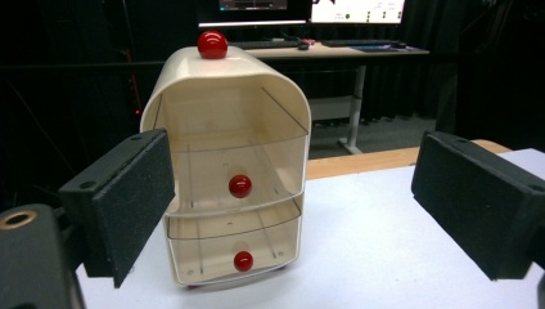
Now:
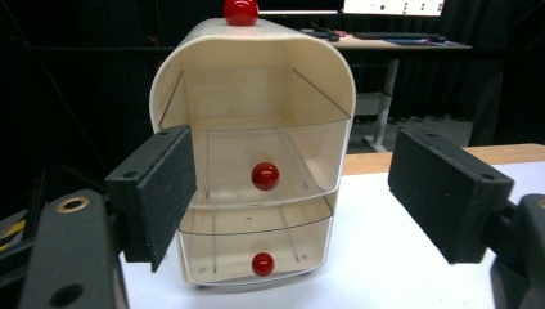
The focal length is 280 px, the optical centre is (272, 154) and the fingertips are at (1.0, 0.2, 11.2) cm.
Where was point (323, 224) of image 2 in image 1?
[294, 223]
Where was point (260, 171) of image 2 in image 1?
[235, 182]
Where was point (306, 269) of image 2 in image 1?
[282, 264]
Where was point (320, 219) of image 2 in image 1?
[290, 219]
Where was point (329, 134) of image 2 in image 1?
[294, 147]
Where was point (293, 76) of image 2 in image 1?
[263, 95]
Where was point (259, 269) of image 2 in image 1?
[240, 266]
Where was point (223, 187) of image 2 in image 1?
[205, 196]
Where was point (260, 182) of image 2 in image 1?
[236, 191]
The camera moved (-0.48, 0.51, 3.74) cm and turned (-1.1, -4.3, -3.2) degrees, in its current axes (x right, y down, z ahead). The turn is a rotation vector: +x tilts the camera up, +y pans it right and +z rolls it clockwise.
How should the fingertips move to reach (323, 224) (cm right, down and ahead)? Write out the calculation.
In image 1: (294, 223)
Lens distortion: small
Without the rotation = (294, 223) rotated by (1.1, 4.3, 3.2) degrees = (311, 220)
Disparity in x = 311 - 323 = -12 px
Pixels from centre = 311 - 272 = 39 px
Depth = (focal length × move right - pixels from centre × move ahead) / disparity = (280 × (-0.48) - 39 × 3.74) / (-12) = (-134.4 - 145.86) / (-12) = -280.26 / (-12) = 23.4 cm
Right of the camera = (x - centre x) × depth / focal length = (323 - 272) × 23.4 / 280 = 4.3 cm
Down from the camera = (y - centre y) × depth / focal length = (224 - 154) × 23.4 / 280 = 5.8 cm
Offset = (right, down, depth) - fingertips = (4.3, 5.8, 23.4) - (1.0, 0.2, 11.2) = (3.3, 5.6, 12.2) cm
Would closing now pinch that exact spot? no
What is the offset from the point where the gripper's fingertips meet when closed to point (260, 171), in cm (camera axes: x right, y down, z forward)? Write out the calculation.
In image 1: (235, 182)
Lens distortion: small
Without the rotation = (235, 182) rotated by (1.1, 4.3, 3.2) degrees = (255, 175)
Disparity in x = 255 - 260 = -5 px, too small to triangulate
Depth by eye ≈ 16.6 cm
Right of the camera = (x - centre x) × depth / focal length = (260 - 272) × 16.6 / 280 = -0.7 cm
Down from the camera = (y - centre y) × depth / focal length = (171 - 154) × 16.6 / 280 = 1.0 cm
Offset = (right, down, depth) - fingertips = (-0.7, 1.0, 16.6) - (1.0, 0.2, 11.2) = (-1.7, 0.8, 5.4) cm
Would closing now pinch that exact spot? no
